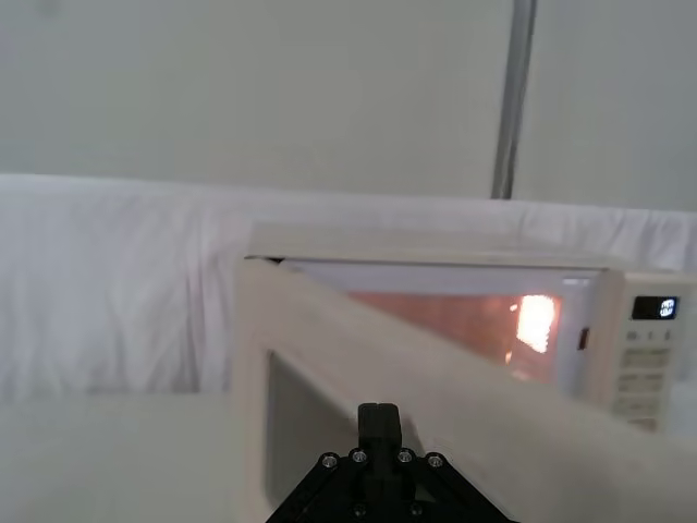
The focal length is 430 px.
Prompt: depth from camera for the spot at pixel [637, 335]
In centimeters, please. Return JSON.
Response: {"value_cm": 41.7}

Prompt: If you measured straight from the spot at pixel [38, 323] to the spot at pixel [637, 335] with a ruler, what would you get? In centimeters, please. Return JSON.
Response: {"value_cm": 77.6}

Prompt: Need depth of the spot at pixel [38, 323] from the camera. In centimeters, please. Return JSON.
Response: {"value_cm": 63.6}

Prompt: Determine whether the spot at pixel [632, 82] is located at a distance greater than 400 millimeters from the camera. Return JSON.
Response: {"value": true}

